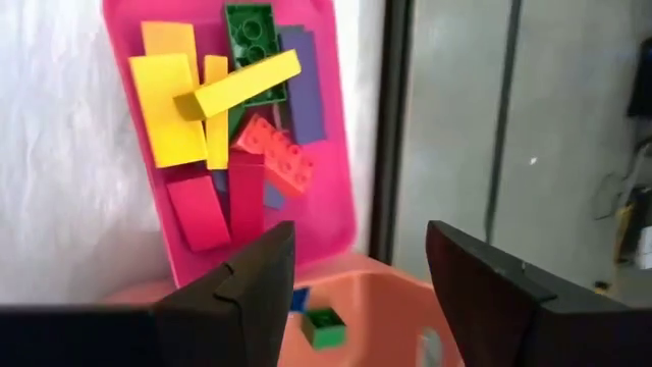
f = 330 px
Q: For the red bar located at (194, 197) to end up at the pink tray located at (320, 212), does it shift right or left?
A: right
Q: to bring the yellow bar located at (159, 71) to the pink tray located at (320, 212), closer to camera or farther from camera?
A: farther
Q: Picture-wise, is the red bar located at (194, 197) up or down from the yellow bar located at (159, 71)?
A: down
